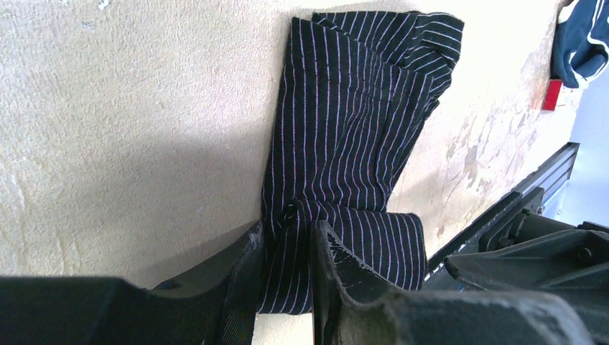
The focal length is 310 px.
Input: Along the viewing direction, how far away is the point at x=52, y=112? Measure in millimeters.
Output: Around 91 mm.
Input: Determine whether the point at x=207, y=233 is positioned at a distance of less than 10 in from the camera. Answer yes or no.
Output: Yes.
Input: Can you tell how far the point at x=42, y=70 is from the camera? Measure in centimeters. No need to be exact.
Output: Roughly 9 cm.
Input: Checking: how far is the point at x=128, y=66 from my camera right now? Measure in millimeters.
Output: The depth is 100 mm.
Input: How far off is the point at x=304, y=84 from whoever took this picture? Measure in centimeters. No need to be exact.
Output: Somewhere near 14 cm.
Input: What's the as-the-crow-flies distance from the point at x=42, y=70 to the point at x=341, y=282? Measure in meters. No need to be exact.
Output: I'd say 0.10 m.
